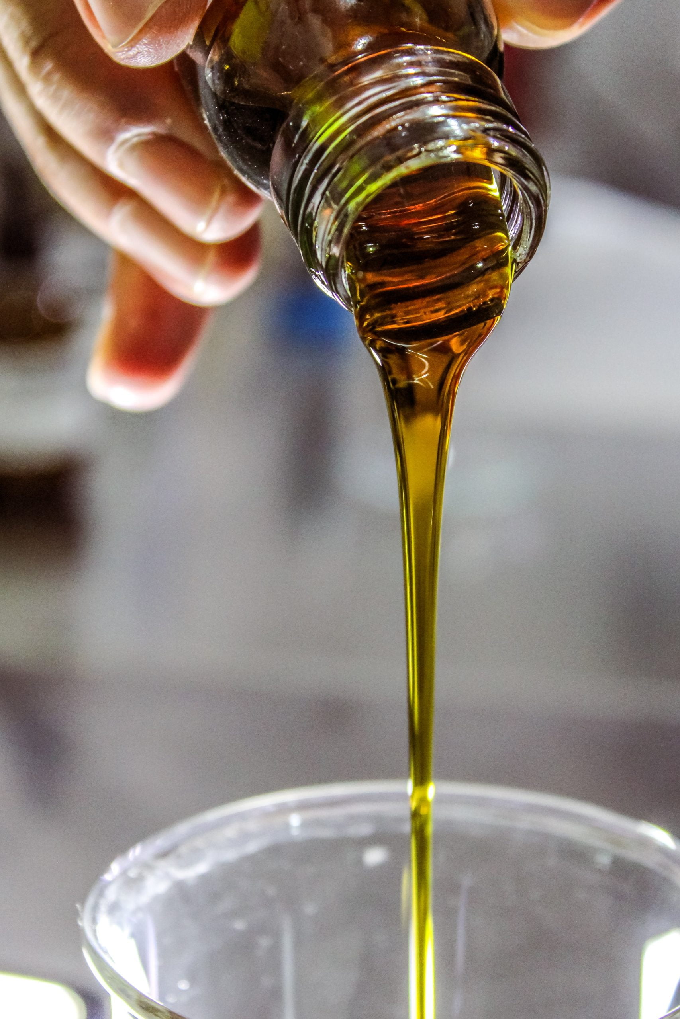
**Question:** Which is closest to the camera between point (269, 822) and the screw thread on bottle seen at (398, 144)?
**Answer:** The screw thread on bottle seen at (398, 144) is nearer.

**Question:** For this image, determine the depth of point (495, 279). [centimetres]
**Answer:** Roughly 19.2 cm from the viewpoint.

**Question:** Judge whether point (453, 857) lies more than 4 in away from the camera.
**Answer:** Yes.

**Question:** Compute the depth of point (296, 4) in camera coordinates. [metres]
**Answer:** Roughly 0.192 m.

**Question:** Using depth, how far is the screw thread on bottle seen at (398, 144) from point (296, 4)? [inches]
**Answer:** Best guess: 0.9 in.

